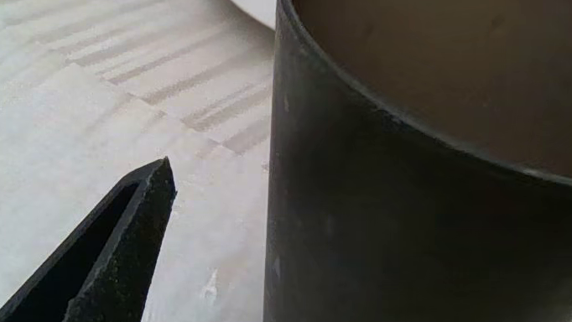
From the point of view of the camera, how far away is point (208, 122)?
0.803 ft

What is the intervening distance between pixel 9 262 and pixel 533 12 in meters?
0.18

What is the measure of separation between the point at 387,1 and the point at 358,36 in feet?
0.04

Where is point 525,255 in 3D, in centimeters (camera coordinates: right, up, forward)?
(3.4, -1.3, 7.4)

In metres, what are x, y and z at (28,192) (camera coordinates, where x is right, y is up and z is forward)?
(-0.093, -0.012, 0.205)

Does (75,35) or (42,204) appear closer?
(42,204)

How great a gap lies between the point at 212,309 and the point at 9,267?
0.219 feet

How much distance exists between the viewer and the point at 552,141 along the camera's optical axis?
150mm

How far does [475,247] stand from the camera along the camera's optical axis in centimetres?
7.4

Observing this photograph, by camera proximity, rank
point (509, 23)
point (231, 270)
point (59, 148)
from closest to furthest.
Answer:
point (509, 23) → point (231, 270) → point (59, 148)

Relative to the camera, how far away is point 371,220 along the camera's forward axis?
0.266ft

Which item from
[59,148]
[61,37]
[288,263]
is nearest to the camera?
[288,263]

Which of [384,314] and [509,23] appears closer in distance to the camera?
[384,314]

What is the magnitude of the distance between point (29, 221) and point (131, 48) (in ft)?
0.37

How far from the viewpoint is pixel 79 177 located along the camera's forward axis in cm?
21.3

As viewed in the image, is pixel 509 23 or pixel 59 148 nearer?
pixel 509 23

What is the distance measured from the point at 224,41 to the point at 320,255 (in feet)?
0.71

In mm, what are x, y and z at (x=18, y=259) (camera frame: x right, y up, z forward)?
(-87, -32, 183)

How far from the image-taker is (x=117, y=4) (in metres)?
0.31

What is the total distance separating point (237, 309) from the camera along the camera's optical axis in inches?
7.01

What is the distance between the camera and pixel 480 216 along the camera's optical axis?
0.07 m

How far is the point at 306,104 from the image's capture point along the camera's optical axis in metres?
0.10
